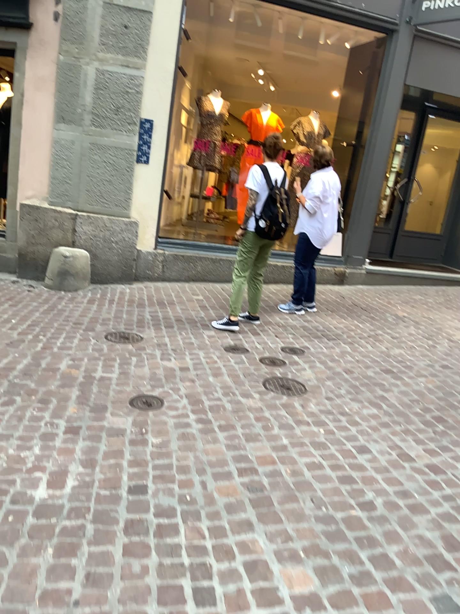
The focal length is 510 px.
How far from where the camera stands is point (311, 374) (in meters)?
3.63

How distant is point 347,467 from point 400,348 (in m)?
2.15

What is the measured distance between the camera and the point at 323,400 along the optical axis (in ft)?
10.5

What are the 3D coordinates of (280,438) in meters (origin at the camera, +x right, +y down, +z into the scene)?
(0.27, 0.72, 2.66)

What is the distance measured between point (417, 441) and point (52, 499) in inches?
73.8

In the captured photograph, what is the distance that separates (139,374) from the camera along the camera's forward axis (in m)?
3.34

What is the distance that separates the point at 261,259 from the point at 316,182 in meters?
0.96

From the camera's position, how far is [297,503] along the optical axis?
7.02 feet

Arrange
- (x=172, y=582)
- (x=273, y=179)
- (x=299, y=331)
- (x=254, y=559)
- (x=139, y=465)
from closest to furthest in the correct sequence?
(x=172, y=582) < (x=254, y=559) < (x=139, y=465) < (x=273, y=179) < (x=299, y=331)

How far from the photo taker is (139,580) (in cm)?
165

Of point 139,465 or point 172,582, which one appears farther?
point 139,465

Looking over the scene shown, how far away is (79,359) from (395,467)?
212cm

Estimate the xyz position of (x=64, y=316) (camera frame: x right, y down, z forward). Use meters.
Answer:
(-1.41, 0.14, 4.38)

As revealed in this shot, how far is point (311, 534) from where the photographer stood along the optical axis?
76.9 inches

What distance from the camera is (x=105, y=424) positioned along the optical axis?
2643 mm

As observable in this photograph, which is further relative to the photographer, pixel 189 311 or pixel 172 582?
pixel 189 311

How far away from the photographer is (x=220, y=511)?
2.04 meters

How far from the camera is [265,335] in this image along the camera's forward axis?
4375 mm

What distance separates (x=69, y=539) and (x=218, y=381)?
1.66 m

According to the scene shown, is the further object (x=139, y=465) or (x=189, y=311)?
(x=189, y=311)

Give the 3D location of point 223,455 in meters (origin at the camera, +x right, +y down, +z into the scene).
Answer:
(-0.03, 0.74, 2.45)

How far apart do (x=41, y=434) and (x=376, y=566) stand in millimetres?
1621

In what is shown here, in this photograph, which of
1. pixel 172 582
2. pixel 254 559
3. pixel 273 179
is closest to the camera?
pixel 172 582
